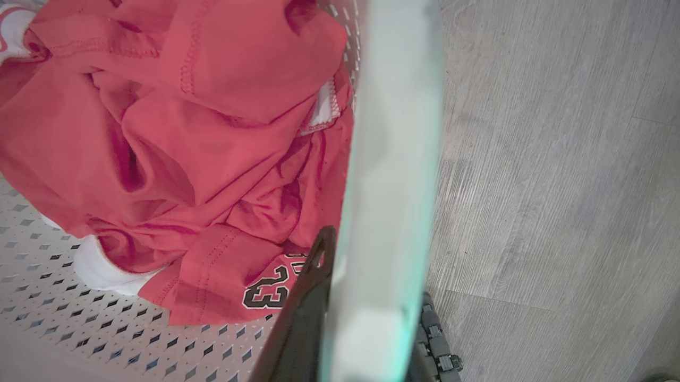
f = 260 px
Find the depth of pixel (469, 111). Give it in cm.
38.1
So how far away from us is pixel (209, 283) in this picture? Give it in cm.
18.1
distance camera pixel (570, 226)
Give it in cm.
38.5
Does pixel (447, 306) fall at a range of less than 20 cm from the camera? Answer yes or no.
No.
